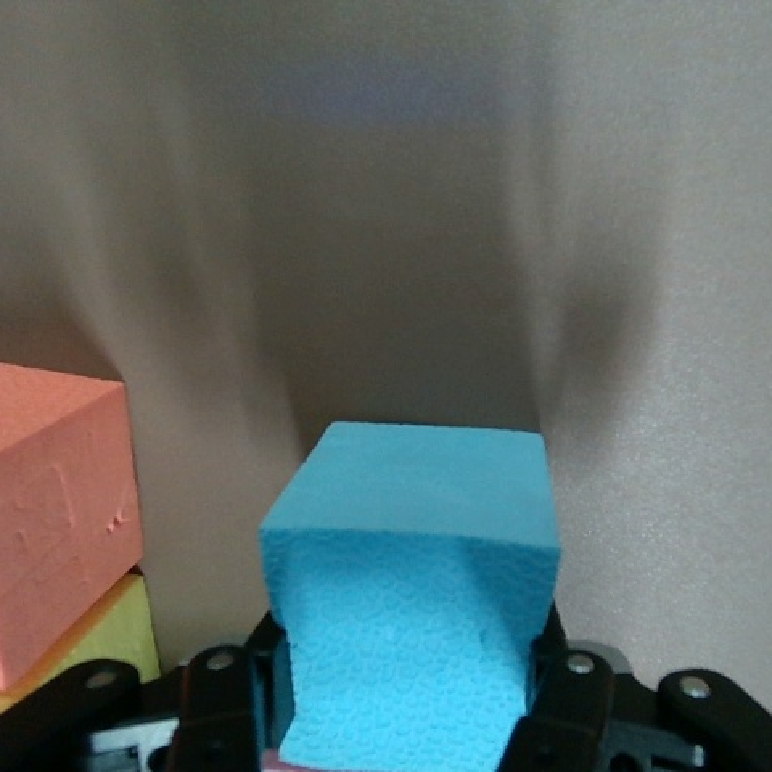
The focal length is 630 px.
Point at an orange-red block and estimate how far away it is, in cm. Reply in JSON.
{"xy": [28, 507], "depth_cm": 15.3}
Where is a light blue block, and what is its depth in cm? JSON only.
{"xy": [414, 597], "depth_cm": 12.2}
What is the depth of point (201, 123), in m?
0.156
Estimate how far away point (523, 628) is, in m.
0.123
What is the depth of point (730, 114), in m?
0.141
